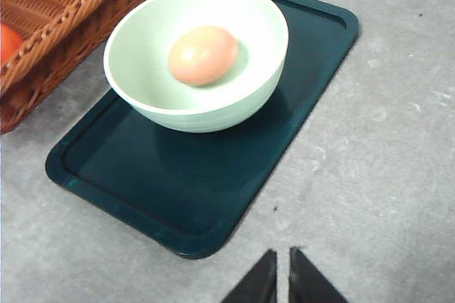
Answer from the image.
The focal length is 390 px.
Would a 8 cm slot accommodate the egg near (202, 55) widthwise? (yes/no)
Yes

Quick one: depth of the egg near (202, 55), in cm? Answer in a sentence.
Relative to the camera, the egg near (202, 55) sits at a depth of 30.1 cm.

